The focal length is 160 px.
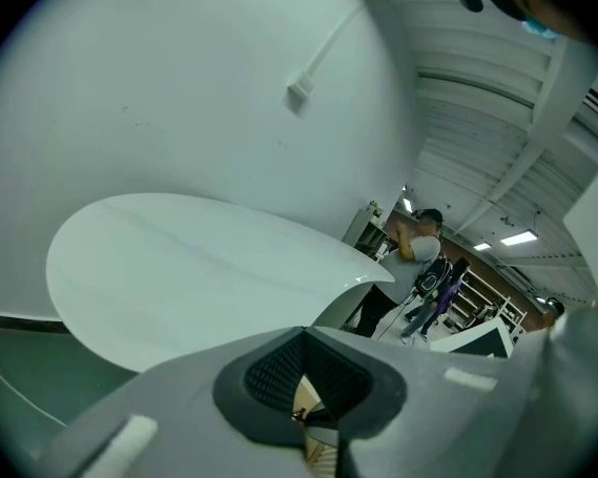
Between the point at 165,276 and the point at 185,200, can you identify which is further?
the point at 185,200

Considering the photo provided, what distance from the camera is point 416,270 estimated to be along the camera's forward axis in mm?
1104

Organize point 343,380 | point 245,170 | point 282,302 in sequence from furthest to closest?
point 245,170
point 282,302
point 343,380

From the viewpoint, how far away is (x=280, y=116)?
559 mm

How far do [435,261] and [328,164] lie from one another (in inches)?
45.17

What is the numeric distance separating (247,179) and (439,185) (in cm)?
386.7

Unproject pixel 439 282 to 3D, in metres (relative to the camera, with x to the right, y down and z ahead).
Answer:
(1.192, 0.347, 1.047)

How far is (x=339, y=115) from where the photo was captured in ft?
2.374

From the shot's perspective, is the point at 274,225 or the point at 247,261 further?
the point at 274,225

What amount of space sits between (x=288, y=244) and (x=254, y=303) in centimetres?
29.0

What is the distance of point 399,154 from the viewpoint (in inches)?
53.71

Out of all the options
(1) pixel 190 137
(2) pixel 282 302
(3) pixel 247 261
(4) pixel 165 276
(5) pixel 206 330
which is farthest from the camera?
(1) pixel 190 137

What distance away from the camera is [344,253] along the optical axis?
2.345 feet

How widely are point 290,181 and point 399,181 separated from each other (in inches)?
62.95

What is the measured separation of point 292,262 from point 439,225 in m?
1.436

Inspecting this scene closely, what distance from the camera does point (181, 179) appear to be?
45.7 cm

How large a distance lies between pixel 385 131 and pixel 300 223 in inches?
39.57

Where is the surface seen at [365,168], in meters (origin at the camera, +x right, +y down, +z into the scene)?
(0.496, -0.537, 1.101)

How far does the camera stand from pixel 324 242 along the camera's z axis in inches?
28.83

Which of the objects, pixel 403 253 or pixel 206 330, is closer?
pixel 206 330

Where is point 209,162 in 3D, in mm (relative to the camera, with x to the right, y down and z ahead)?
(-315, -276, 495)

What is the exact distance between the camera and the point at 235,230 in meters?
0.399

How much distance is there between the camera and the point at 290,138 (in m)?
0.641
